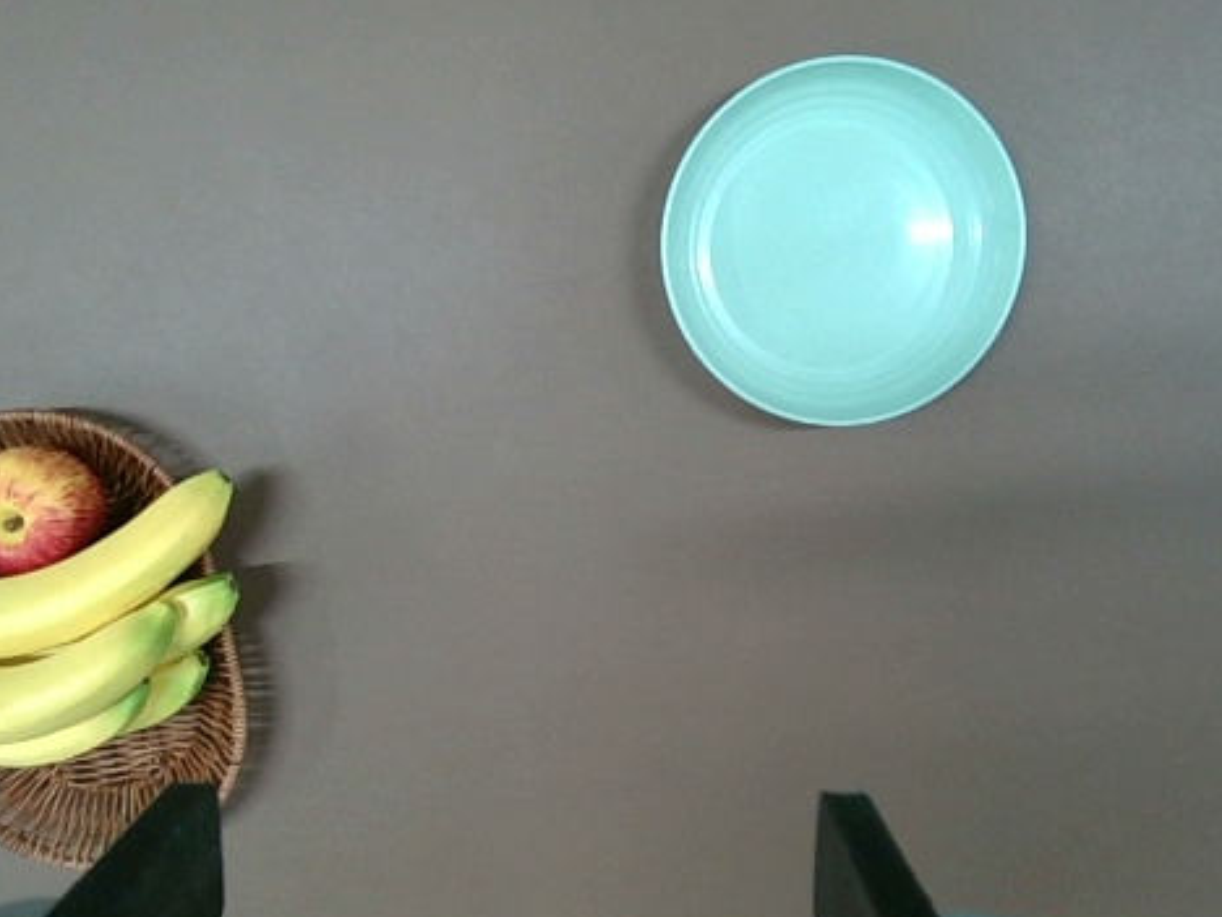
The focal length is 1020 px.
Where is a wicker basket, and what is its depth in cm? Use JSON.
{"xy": [58, 813], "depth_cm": 61.7}
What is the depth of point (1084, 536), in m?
0.59
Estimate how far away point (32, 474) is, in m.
0.54
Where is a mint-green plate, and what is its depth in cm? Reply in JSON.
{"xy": [847, 199], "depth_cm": 56.7}
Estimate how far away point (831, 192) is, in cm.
56.6
